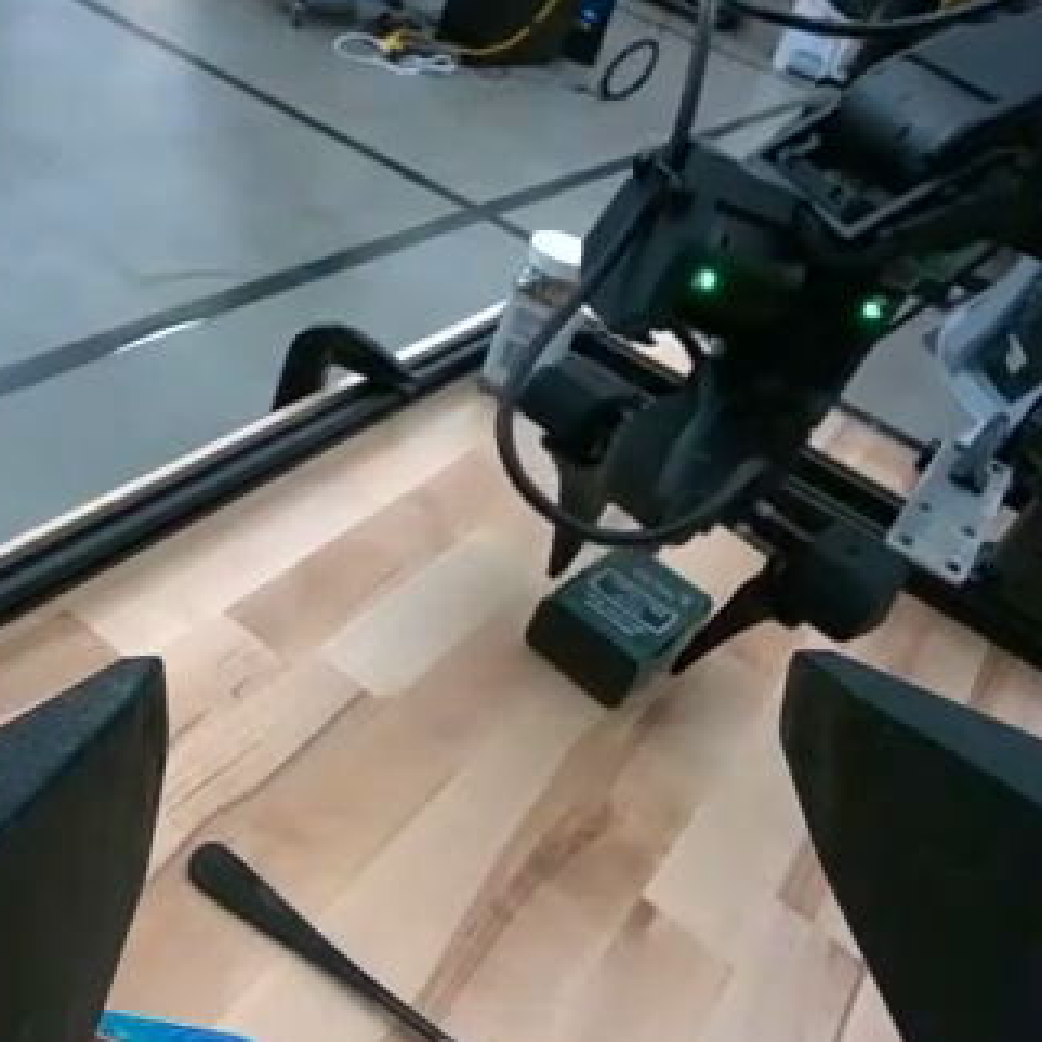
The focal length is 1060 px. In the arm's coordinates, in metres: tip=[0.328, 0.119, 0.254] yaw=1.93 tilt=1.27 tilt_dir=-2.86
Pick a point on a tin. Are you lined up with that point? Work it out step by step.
Tin: pixel (631, 615)
Spot straight below the gripper: below the image
Gap right in the image ~ 0.168 m
Gap up in the image ~ 0.299 m
Image right, in the arm's axes = (cos(yaw), sin(yaw)) = (cos(1.93), sin(1.93)) = (-0.352, 0.936)
Image up, in the arm's axes = (-sin(yaw), cos(yaw)) = (-0.936, -0.352)
Move = gap right * image right + gap up * image up = 0.168 * (-0.352, 0.936) + 0.299 * (-0.936, -0.352) = (-0.339, 0.052) m
New position = tip + move = (0.328, 0.119) + (-0.339, 0.052) = (-0.011, 0.171) m
Distance to move = sqrt((-0.339)**2 + 0.052**2) = 0.343 m
Lined up (within 0.02 m)? 0.343 >= 0.02, so no
